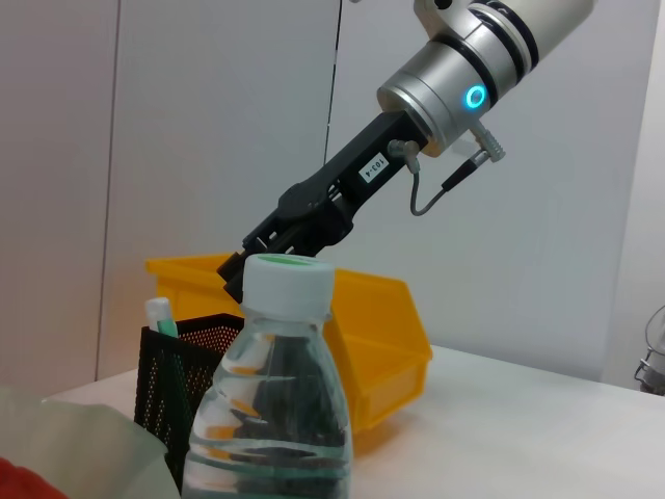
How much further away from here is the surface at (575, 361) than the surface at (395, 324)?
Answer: 23.0 centimeters
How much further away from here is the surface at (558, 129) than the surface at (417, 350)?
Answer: 22.5 centimeters
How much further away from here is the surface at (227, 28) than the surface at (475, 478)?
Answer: 20.8 centimeters
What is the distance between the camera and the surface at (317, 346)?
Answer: 22.6 centimeters
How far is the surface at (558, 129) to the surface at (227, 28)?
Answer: 42.0 centimeters
